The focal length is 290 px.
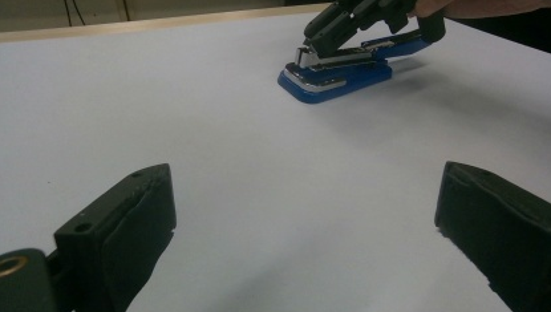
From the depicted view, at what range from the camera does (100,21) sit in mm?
1253

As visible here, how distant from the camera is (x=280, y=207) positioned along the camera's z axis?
184 mm

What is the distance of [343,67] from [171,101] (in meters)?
0.170

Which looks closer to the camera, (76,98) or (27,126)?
(27,126)

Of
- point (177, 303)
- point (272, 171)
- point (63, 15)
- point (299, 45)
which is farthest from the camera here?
point (63, 15)

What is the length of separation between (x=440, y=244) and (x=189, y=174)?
16.7 cm

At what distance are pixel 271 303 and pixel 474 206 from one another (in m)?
0.103

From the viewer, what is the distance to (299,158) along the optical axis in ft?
0.720

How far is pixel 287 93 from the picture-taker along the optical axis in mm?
286

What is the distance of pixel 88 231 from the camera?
0.057m

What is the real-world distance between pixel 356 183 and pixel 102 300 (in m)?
0.174

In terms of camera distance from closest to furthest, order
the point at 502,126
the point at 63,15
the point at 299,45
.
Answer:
the point at 502,126
the point at 299,45
the point at 63,15

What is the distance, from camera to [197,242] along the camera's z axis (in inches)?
6.33

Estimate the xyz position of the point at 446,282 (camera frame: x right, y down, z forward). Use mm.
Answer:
(96, 71, 159)

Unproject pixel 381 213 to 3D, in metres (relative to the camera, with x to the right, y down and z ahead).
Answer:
(0.070, 0.038, 0.190)

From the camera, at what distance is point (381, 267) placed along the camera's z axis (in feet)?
0.531

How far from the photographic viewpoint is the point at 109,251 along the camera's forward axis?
0.198ft

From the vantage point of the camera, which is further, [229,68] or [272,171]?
[229,68]

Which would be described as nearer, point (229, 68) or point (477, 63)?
point (229, 68)

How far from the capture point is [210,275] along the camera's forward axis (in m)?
0.148

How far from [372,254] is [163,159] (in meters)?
0.150

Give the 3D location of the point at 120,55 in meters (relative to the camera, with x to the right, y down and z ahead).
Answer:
(-0.167, -0.109, 0.309)

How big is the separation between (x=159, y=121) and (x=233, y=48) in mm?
161
